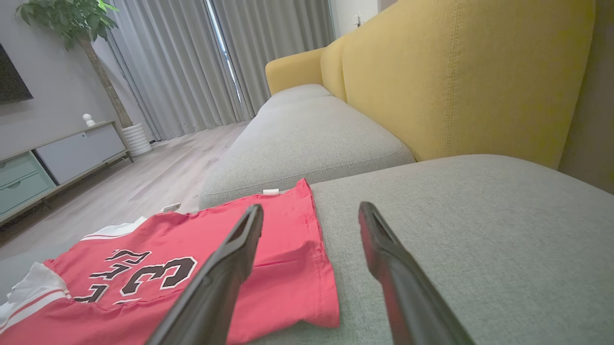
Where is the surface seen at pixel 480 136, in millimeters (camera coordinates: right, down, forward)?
(358, -114, 479)

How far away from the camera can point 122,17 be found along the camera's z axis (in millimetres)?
2892

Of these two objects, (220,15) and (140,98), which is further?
(140,98)

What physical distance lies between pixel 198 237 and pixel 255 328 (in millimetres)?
178

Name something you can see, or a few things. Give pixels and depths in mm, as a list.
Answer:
- cabinet [48, 158]: 1751 mm
- garment [144, 245]: 324 mm

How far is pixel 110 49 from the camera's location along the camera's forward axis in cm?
303.3

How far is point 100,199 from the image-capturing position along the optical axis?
5.867 ft

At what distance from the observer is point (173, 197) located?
4.885 ft

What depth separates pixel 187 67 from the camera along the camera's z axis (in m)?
3.19

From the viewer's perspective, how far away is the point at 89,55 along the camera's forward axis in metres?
2.46

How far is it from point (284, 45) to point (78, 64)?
2387 millimetres

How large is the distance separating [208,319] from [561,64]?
673mm

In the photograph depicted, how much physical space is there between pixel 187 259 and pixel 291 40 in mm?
3509

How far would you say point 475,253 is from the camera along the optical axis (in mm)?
206

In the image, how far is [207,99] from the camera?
338.4 cm

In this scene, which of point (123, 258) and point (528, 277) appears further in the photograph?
point (123, 258)

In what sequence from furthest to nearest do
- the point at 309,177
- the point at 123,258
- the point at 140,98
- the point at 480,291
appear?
the point at 140,98 → the point at 309,177 → the point at 123,258 → the point at 480,291

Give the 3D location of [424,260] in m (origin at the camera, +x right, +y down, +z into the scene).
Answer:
(0.105, 0.062, 0.211)
